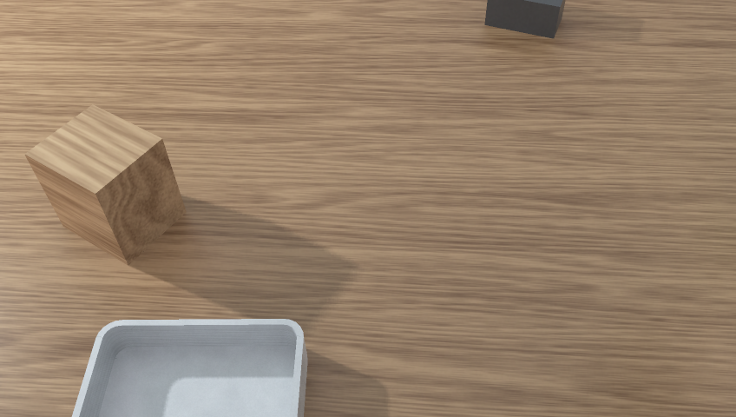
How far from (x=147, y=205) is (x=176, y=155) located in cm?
9.4

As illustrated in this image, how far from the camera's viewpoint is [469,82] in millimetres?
637

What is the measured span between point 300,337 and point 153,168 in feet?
0.53

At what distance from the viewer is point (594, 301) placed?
0.48m

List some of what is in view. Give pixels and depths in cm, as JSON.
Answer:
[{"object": "block", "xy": [108, 182], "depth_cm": 45.9}]

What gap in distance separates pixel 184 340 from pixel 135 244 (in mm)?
92

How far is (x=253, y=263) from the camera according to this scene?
0.51 metres

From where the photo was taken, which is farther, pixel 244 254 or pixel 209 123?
pixel 209 123

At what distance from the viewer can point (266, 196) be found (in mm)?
550

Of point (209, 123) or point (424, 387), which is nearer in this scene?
point (424, 387)

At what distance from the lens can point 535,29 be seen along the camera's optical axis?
67.7 cm

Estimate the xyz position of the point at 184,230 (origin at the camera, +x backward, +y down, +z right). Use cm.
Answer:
(-52.9, 1.7, -13.7)

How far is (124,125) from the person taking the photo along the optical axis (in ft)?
1.63

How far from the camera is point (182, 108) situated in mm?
624

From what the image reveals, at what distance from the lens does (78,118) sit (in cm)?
50.2

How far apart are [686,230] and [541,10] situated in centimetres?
25.8

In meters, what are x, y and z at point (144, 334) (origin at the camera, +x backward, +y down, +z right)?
(-0.449, 0.079, -0.142)

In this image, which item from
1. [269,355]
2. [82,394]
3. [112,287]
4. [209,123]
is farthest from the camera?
[209,123]
